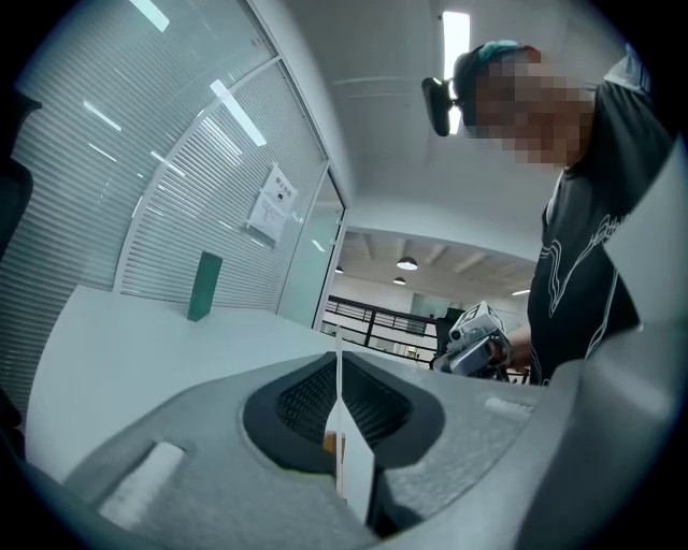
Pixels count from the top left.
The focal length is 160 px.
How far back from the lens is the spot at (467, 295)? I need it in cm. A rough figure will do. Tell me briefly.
The z-distance from the camera to the spot at (467, 295) is 480cm.
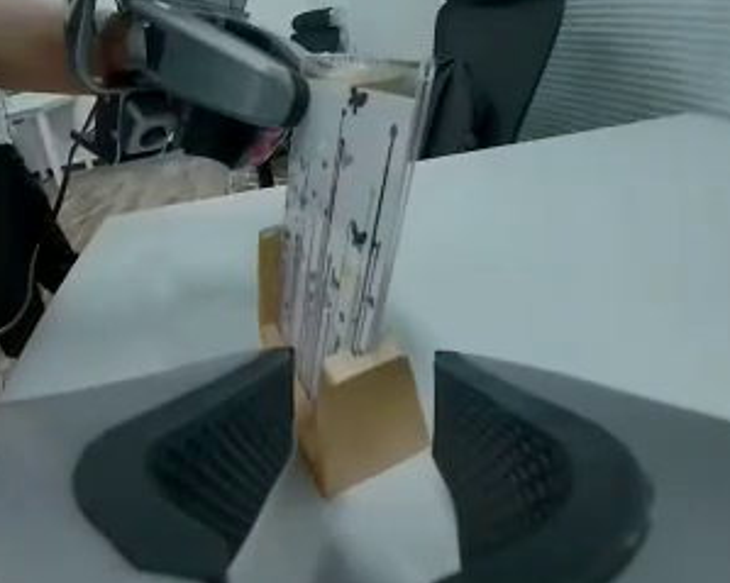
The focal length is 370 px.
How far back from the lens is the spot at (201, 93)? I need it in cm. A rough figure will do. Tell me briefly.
The z-distance from the camera to the spot at (201, 93) is 13cm.
